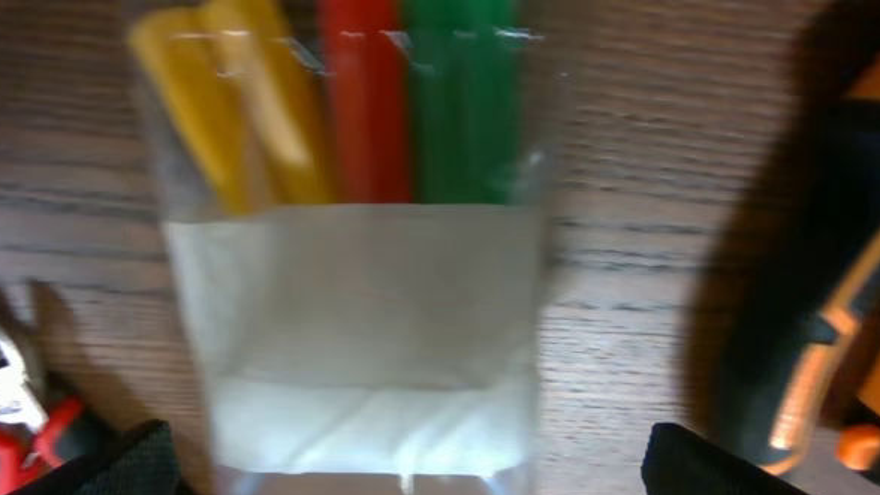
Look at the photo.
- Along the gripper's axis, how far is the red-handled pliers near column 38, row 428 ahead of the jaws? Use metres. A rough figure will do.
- It's 0.02m.
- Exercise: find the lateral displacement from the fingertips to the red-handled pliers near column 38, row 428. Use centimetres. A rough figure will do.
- My estimate is 9cm to the left.
